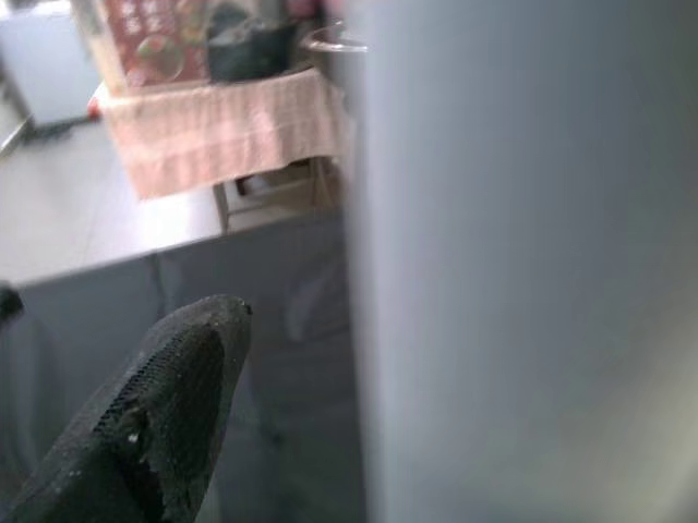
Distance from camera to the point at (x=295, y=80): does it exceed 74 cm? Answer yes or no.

yes

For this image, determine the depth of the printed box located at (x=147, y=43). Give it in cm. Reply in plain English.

In camera coordinates, the printed box located at (x=147, y=43) has a depth of 84.0 cm.

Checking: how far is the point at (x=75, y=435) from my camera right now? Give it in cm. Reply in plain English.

The point at (x=75, y=435) lies at roughly 6.2 cm from the camera.

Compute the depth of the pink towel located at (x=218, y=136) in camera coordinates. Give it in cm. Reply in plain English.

The camera is separated from the pink towel located at (x=218, y=136) by 96.4 cm.

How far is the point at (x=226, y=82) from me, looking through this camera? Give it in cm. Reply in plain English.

The z-distance from the camera to the point at (x=226, y=82) is 85.8 cm.

